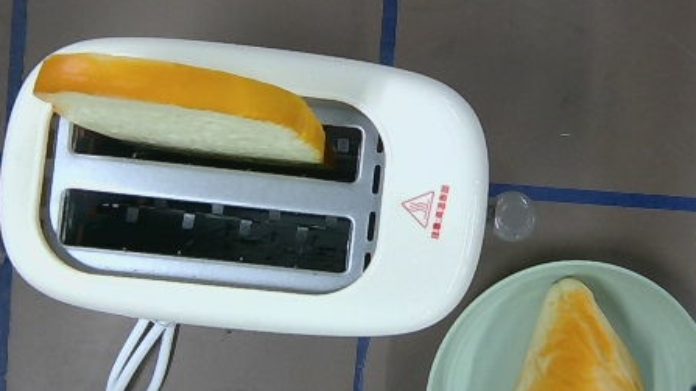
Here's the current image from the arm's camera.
### I'm curious how wide the small grey knob near column 513, row 217 is. (in cm) Return JSON.
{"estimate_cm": 2}

### I need the actual distance from the red warning sticker near column 422, row 207 to the small grey knob near column 513, row 217, not the on-screen one. (in cm) Return JSON.
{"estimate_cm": 5}

